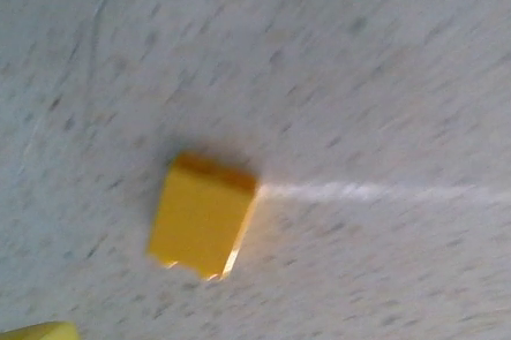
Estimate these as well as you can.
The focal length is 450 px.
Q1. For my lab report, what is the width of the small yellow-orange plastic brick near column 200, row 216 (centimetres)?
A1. Approx. 3.1 cm.

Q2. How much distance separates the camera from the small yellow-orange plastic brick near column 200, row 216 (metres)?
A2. Approx. 0.158 m.

